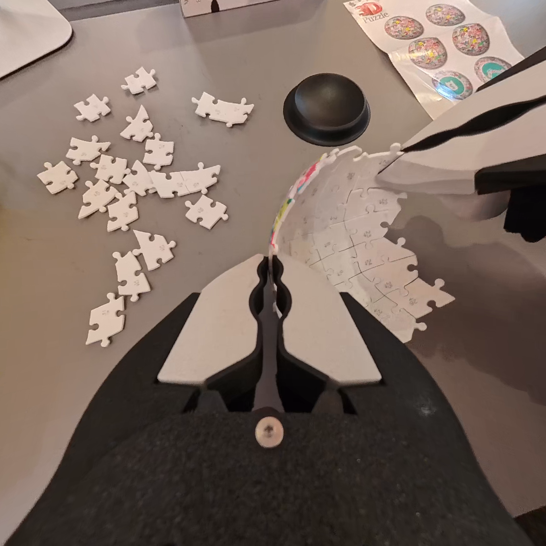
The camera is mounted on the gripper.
> Report the depth value at the surface at (479, 388).
Close to 173 millimetres.
> Report the depth value at the surface at (463, 300).
Close to 191 millimetres.
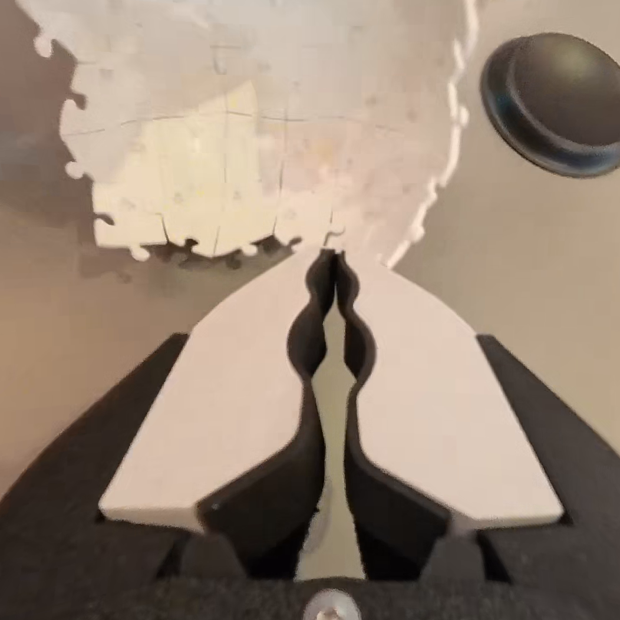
> Report the depth value at the surface at (120, 362).
Close to 178 millimetres.
> Report the depth value at the surface at (315, 567).
Close to 167 millimetres.
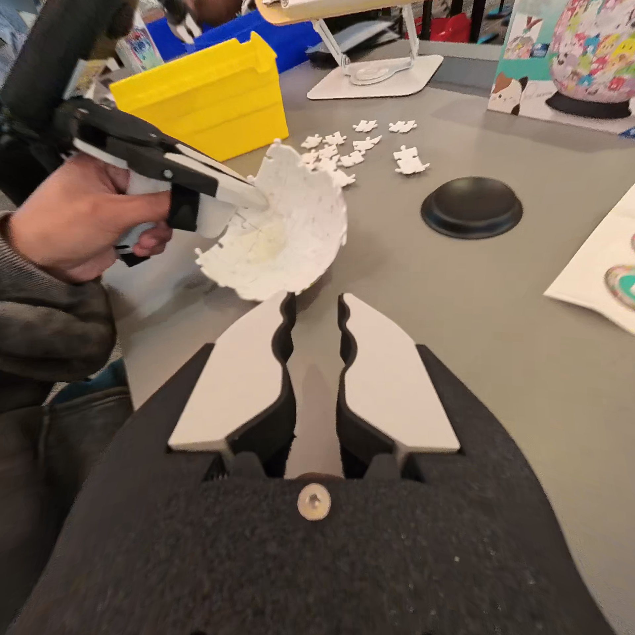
> Report the depth value at the surface at (112, 31).
Close to 173 millimetres.
> Report the depth value at the surface at (274, 27).
Close to 605 millimetres.
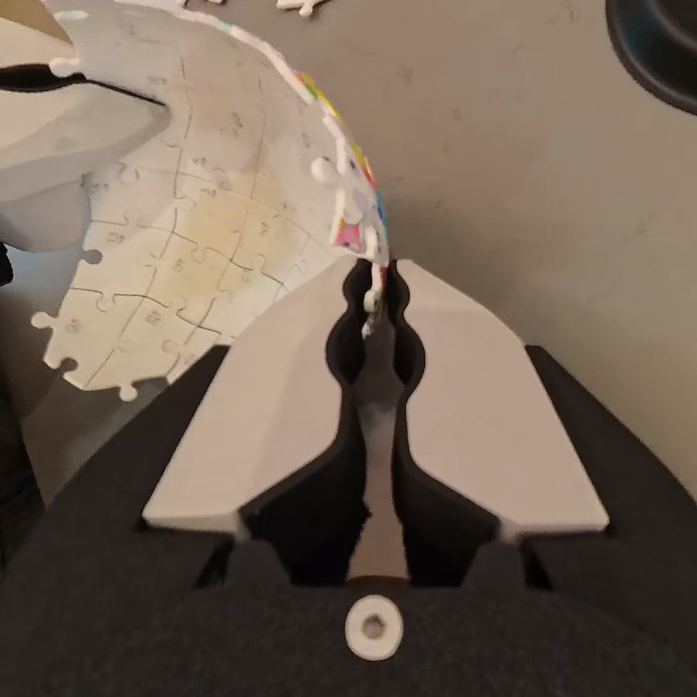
> Report the depth value at the surface at (2, 331).
Close to 300 millimetres.
> Report the depth value at the surface at (492, 199).
Close to 148 millimetres.
